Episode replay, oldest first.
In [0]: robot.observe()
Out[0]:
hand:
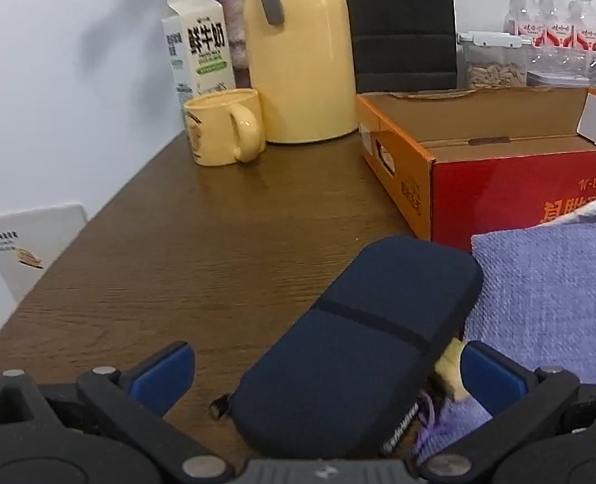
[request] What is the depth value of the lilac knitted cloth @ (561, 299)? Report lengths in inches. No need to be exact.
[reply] 7 inches
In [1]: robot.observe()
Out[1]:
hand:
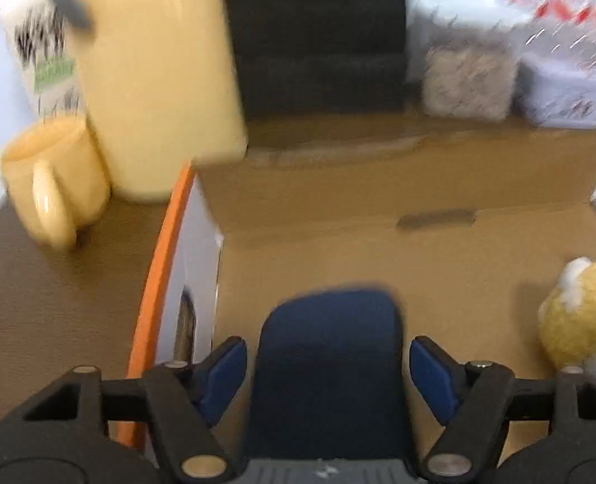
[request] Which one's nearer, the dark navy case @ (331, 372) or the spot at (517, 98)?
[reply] The dark navy case @ (331, 372)
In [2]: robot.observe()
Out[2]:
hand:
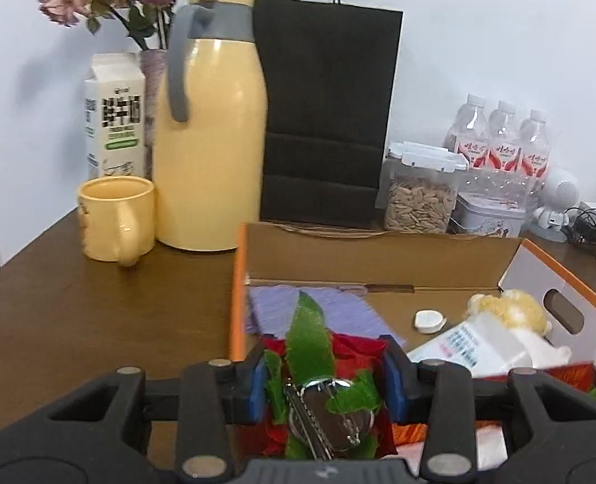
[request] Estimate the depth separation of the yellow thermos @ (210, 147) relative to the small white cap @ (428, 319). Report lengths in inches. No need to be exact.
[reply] 3 inches
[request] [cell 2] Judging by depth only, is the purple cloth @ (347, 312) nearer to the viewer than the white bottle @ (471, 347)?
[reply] No
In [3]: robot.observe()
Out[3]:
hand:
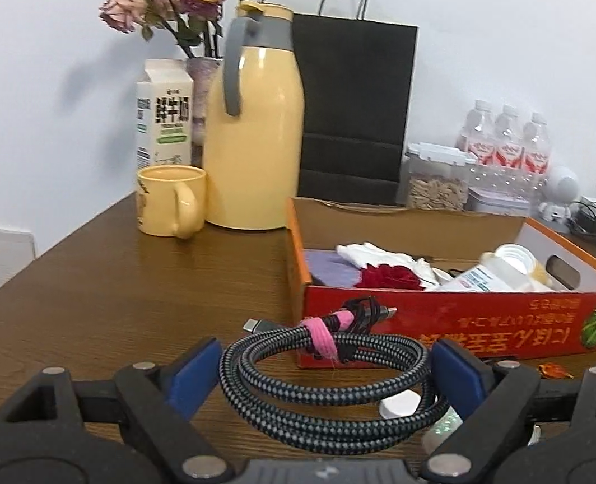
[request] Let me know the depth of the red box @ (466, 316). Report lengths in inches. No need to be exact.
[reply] 12 inches
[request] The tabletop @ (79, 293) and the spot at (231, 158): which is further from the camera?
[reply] The spot at (231, 158)
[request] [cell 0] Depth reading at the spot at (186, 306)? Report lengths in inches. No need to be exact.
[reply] 11 inches
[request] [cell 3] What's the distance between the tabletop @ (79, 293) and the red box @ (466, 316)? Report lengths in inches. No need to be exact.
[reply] 14 inches
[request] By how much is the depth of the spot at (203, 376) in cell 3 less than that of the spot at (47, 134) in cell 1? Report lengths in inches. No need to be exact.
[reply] 8 inches
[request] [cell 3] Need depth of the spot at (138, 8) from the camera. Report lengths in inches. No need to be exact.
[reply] 20 inches
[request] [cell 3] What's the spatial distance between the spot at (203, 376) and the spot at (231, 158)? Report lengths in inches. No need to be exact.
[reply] 18 inches
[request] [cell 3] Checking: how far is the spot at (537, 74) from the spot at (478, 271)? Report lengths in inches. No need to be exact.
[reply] 24 inches
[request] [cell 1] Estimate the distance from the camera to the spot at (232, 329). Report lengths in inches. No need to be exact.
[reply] 9 inches
